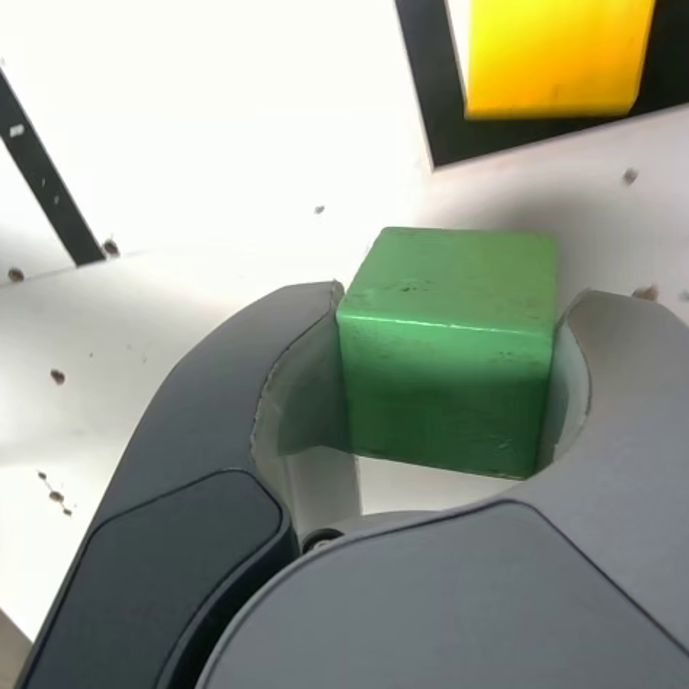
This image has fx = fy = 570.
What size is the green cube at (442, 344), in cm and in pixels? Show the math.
True size ≈ 5.3 cm
Endpoints: (427, 466), (457, 231)
Apparent size = √((457 − 427)² + (466 − 231)²) = 237 px
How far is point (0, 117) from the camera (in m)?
0.258
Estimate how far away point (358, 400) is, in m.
0.116
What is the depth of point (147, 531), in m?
0.069
